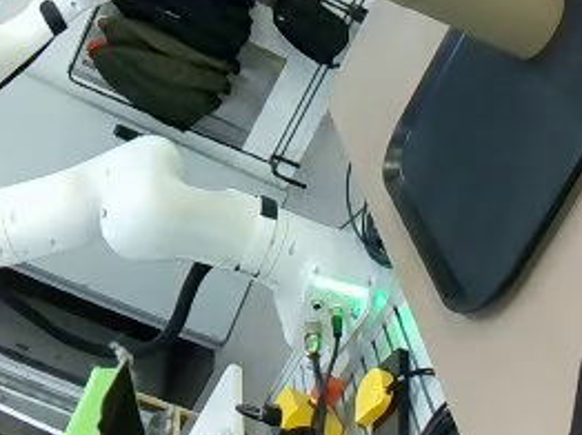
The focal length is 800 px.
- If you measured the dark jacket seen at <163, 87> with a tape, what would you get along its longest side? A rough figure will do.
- ~74 cm
